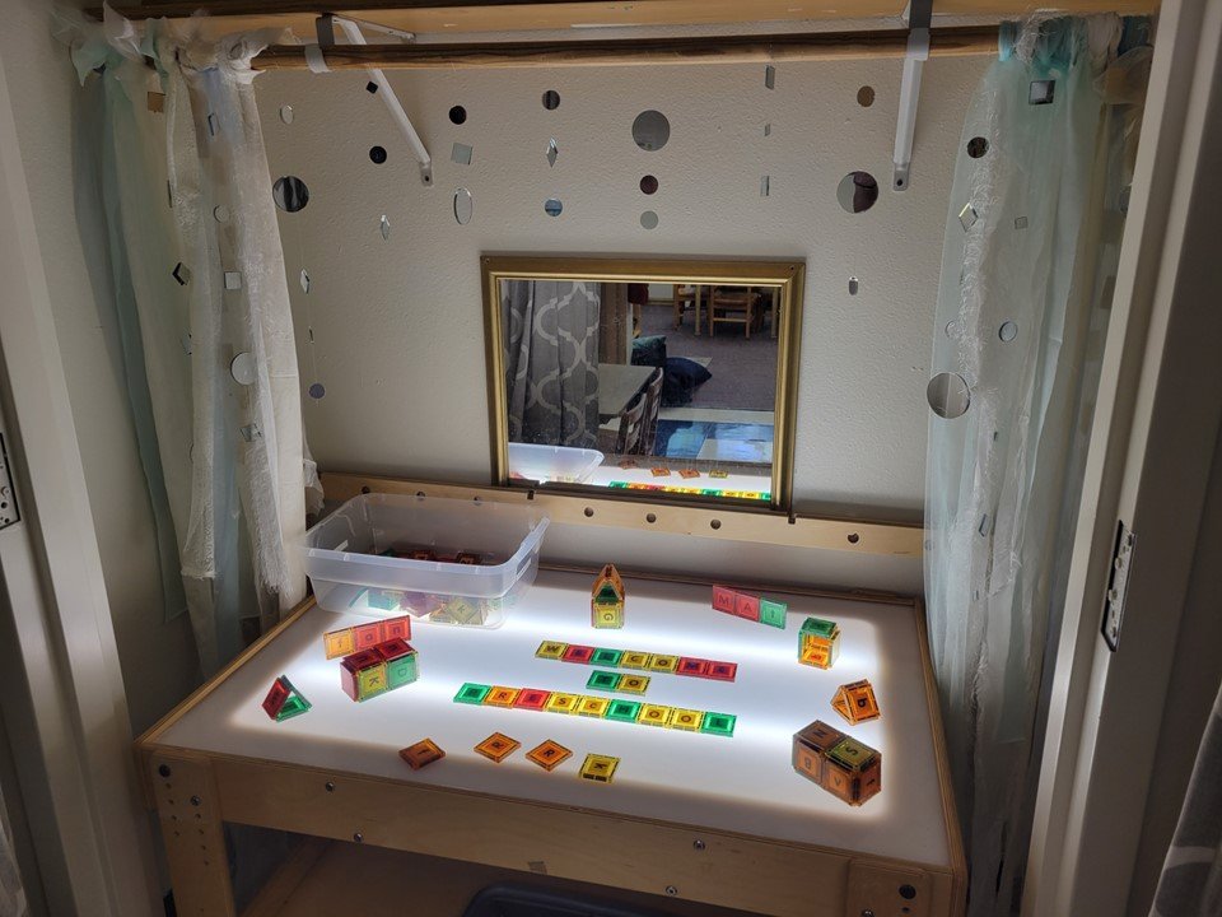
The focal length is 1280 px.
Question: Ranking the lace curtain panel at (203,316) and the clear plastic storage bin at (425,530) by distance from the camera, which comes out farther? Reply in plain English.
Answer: That's the clear plastic storage bin.

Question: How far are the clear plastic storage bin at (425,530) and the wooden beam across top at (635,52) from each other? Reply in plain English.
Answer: Around 102 cm.

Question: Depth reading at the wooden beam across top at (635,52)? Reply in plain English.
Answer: Close to 178 cm.

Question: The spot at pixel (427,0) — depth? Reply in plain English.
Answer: 186 cm.

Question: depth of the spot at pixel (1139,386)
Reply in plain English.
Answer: 142 cm or so.

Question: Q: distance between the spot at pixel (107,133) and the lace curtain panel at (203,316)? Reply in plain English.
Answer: That's roughly 32 cm.

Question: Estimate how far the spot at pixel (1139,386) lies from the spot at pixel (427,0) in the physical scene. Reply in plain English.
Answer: Approximately 113 cm.

